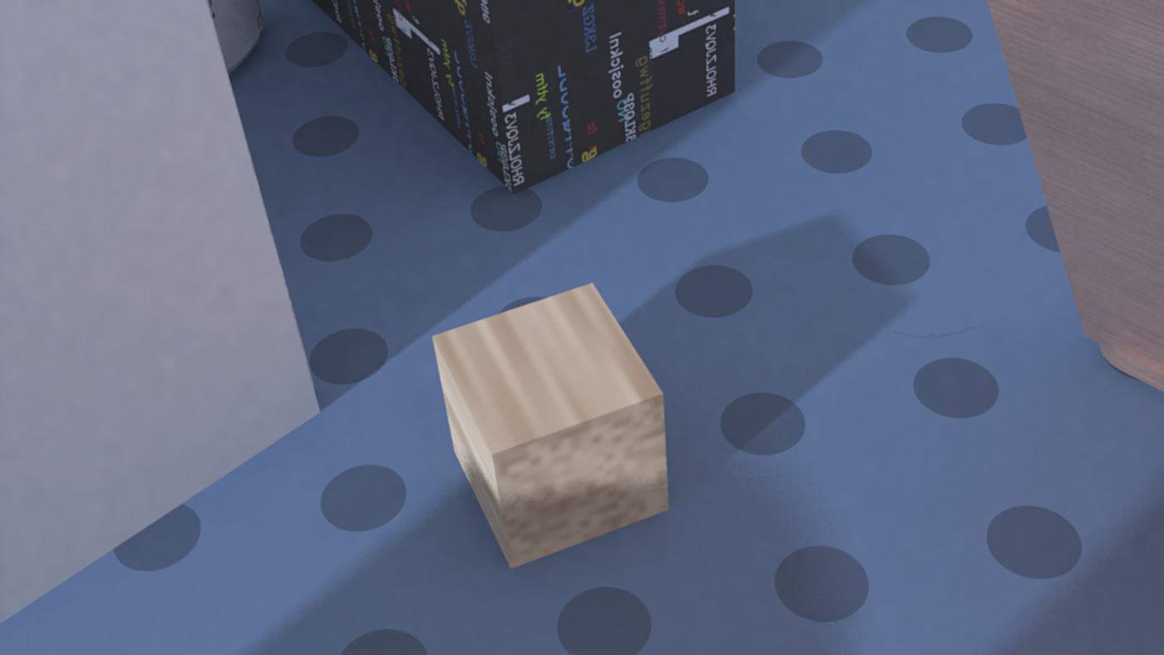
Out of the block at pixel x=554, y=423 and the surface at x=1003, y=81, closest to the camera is the block at pixel x=554, y=423.
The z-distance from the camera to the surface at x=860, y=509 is twenty-nine centimetres.
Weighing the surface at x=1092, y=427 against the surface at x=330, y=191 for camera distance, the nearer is the surface at x=1092, y=427.
